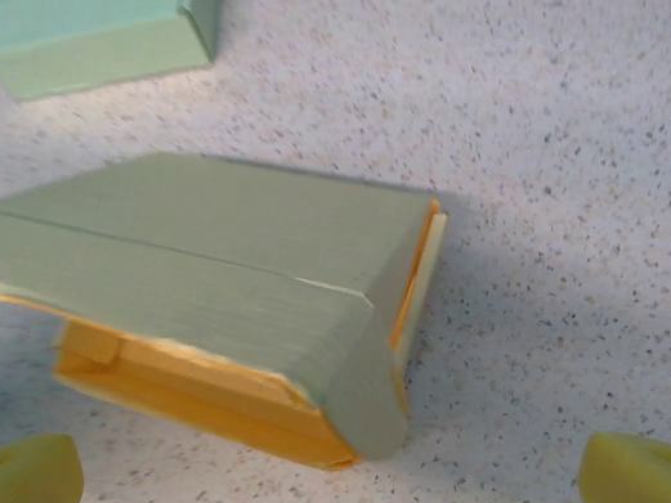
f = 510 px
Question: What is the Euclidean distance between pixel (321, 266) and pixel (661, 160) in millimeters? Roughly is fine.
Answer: 201

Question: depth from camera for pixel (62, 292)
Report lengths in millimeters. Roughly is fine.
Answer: 116

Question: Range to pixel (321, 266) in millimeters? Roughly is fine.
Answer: 142

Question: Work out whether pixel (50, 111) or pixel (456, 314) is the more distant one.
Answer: pixel (50, 111)

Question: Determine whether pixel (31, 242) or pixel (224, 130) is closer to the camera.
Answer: pixel (31, 242)

